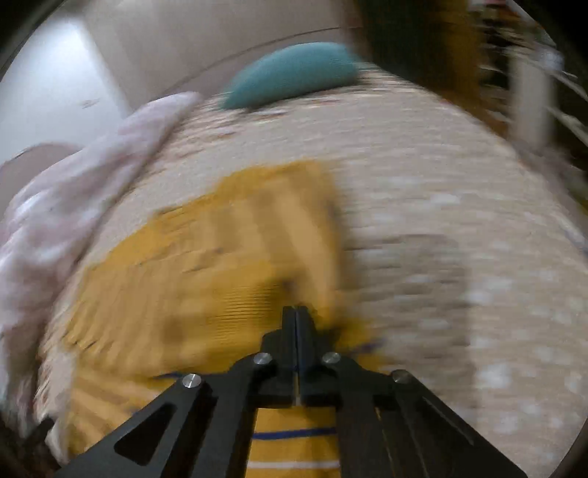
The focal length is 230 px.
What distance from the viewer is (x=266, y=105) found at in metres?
0.55

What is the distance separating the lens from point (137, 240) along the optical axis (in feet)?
0.96

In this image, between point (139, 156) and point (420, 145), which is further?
point (139, 156)

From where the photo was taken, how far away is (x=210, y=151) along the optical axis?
46.2 centimetres

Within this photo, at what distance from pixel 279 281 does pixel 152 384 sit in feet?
0.47

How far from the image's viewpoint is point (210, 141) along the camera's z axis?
52.5cm

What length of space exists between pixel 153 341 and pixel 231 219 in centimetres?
13.7

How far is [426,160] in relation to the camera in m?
0.22

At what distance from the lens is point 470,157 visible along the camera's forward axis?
0.642 ft

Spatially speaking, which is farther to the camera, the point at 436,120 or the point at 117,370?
the point at 436,120

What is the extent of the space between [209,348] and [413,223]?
0.621ft

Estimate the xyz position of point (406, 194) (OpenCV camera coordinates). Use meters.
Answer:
(0.116, -0.058, 0.198)

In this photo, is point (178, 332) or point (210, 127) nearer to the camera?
point (178, 332)

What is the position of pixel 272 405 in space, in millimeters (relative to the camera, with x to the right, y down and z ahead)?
(-6, 53, 65)

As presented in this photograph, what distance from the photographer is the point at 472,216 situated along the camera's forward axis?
0.16 metres

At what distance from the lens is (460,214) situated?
0.16 m

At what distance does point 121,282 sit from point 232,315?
0.647 ft

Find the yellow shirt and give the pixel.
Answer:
(206, 265)
